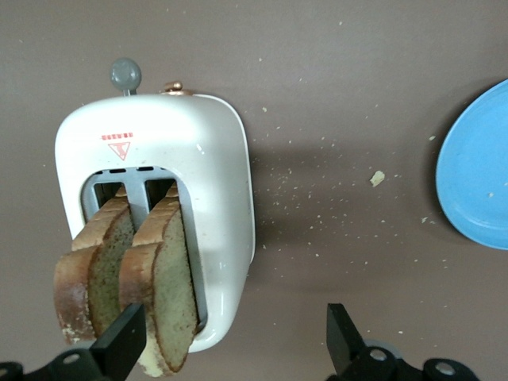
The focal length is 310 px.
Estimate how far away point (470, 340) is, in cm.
42.2
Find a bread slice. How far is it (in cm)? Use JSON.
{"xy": [155, 279], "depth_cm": 18.2}
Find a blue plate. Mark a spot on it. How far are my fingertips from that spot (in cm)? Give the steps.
Where the fingertips would meet: pixel (237, 310), depth ≈ 16.4 cm
Blue plate: pixel (471, 175), depth ≈ 35.3 cm
Forward = object depth − fingertip depth = 35.3 − 16.4 = 18.9 cm
Right of the fingertips ≈ 25.9 cm
Down from the fingertips ≈ -8.4 cm
Straight-line distance = √(forward² + right² + down²) = √(18.9² + 25.9² + (-8.4)²) = 33.1 cm
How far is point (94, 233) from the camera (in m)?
0.201
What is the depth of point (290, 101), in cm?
35.8
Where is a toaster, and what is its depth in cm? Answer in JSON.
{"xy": [145, 142], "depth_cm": 21.8}
